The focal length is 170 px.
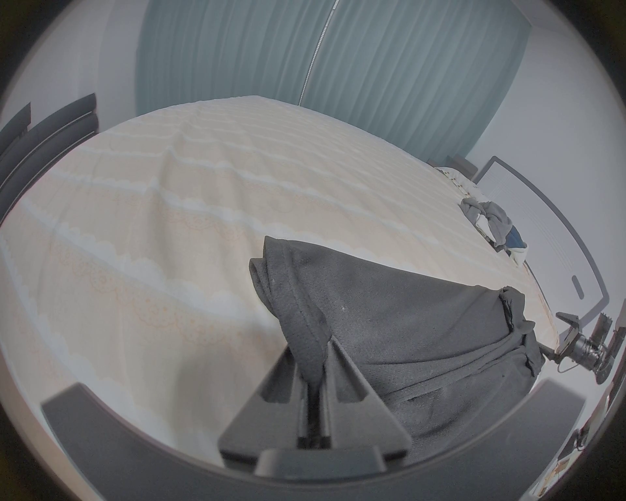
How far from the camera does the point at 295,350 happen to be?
0.07m

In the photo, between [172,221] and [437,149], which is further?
[437,149]

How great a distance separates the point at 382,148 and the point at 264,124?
0.56 metres

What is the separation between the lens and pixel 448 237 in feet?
0.90

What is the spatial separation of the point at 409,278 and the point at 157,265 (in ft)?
0.70

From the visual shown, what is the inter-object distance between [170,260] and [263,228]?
76mm

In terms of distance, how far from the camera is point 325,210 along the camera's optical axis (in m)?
0.19

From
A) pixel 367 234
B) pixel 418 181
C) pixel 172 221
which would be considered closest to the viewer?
pixel 172 221

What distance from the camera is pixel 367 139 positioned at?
69.0 cm

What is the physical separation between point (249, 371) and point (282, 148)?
31.0cm

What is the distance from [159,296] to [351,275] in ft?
0.45

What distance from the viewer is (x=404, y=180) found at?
0.40m

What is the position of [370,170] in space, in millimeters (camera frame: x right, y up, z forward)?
(130, 179, 344)

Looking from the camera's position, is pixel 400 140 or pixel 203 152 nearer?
pixel 203 152

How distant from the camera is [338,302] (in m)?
0.12

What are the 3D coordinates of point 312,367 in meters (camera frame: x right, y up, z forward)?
(0.000, -0.051, 0.065)

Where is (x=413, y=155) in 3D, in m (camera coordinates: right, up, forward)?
(0.984, 0.917, 1.350)

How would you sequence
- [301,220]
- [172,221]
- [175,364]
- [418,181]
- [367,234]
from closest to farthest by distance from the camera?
1. [175,364]
2. [172,221]
3. [301,220]
4. [367,234]
5. [418,181]

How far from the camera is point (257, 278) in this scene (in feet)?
0.36

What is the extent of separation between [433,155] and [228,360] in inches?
80.52

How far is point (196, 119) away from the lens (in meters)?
0.27

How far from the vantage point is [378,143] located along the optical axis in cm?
74.3

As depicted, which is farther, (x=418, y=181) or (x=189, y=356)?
(x=418, y=181)
